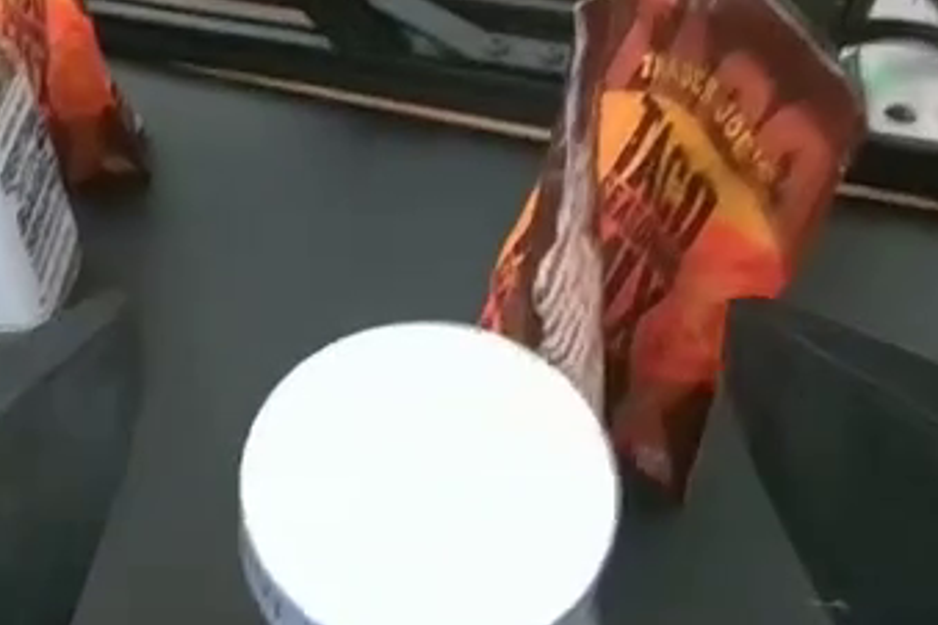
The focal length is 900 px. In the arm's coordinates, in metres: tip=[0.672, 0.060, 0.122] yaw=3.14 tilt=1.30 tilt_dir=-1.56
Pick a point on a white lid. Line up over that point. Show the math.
White lid: at (427, 463)
Where the gripper would land: (437, 384)
Offset right in the picture ≈ -0.002 m
Offset up in the picture ≈ -0.011 m
Picture right, in the arm's axes = (cos(yaw), sin(yaw)) = (cos(3.14), sin(3.14)) = (-1.000, 0.002)
Picture up, in the arm's axes = (-sin(yaw), cos(yaw)) = (-0.002, -1.000)
Move = offset right × picture right + offset up × picture up = -0.002 × (-1.000, 0.002) + (-0.011) × (-0.002, -1.000) = (0.002, 0.011) m
Goal = tip + move = (0.672, 0.060) + (0.002, 0.011) = (0.674, 0.071) m
Length of the move = √(0.002² + 0.011²) = 0.011 m
Lined up before the move (within 0.02 m)? 0.011 < 0.02, so yes
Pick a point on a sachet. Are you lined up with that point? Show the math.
Sachet: at (679, 233)
Where the gripper would land: (437, 384)
Offset right in the picture ≈ 0.055 m
Offset up in the picture ≈ 0.066 m
Picture right, in the arm's axes = (cos(yaw), sin(yaw)) = (cos(3.14), sin(3.14)) = (-1.000, 0.002)
Picture up, in the arm's axes = (-sin(yaw), cos(yaw)) = (-0.002, -1.000)
Move = offset right × picture right + offset up × picture up = 0.055 × (-1.000, 0.002) + 0.066 × (-0.002, -1.000) = (-0.055, -0.066) m
Goal = tip + move = (0.672, 0.060) + (-0.055, -0.066) = (0.617, -0.006) m
Length of the move = √((-0.055)² + (-0.066)²) = 0.086 m
Lined up (within 0.02 m)? 0.086 ≥ 0.02, so no
